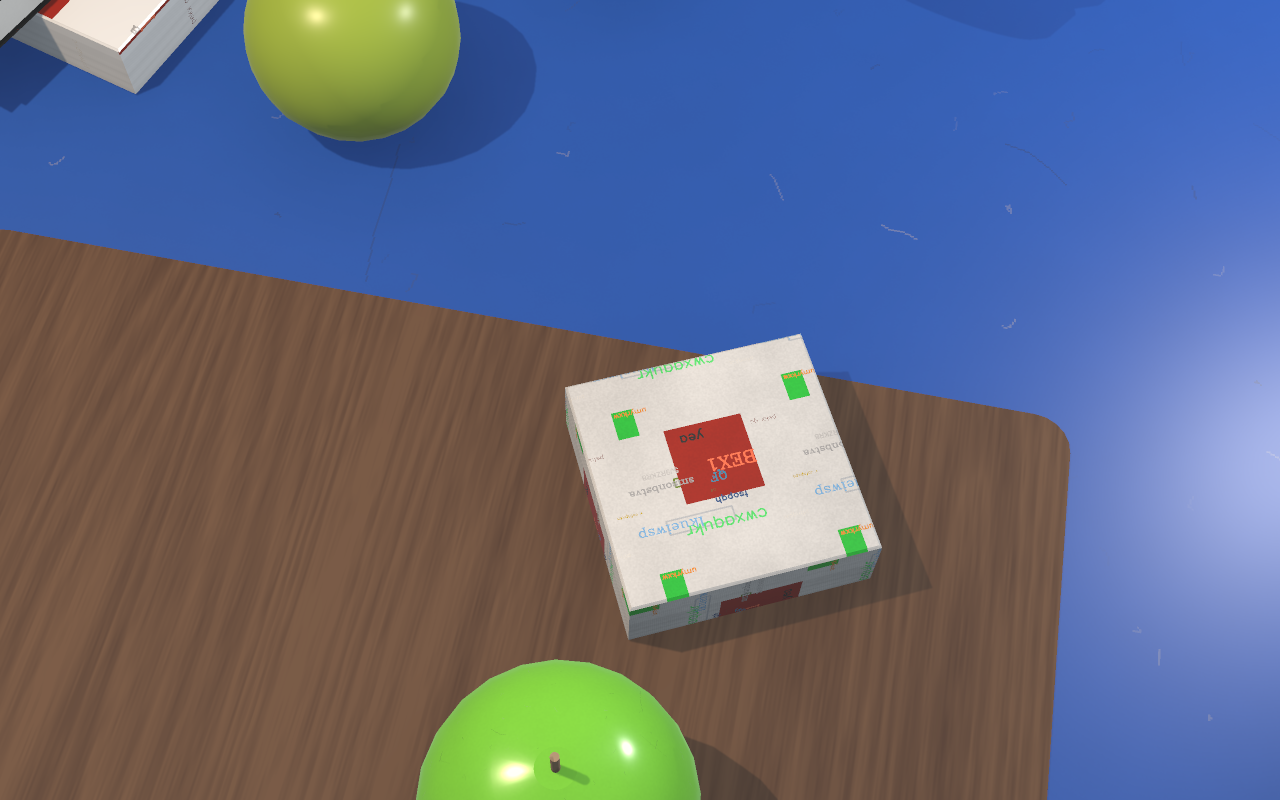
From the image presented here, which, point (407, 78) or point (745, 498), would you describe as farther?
point (407, 78)

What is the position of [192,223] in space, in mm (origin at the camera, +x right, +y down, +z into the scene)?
(-164, -65, 563)

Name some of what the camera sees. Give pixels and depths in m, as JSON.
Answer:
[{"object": "box", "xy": [719, 485], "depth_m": 0.487}]

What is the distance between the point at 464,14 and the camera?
0.615 metres

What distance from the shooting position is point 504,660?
1.591 ft

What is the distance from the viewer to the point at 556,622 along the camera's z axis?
49.1 cm

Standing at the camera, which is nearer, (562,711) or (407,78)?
(562,711)

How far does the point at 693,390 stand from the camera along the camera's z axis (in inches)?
19.81

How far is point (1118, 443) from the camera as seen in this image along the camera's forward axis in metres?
0.528

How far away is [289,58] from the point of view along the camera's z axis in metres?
0.531

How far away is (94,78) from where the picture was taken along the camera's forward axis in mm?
595

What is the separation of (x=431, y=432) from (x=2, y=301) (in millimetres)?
163

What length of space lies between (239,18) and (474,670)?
0.289 m

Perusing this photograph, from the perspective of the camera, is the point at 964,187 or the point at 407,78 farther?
the point at 964,187

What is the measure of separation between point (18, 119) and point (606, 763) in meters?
0.356

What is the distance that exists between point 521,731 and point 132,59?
0.321m

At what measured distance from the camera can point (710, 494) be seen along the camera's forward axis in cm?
48.5

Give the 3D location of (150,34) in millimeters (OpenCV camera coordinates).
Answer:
(-185, -138, 583)
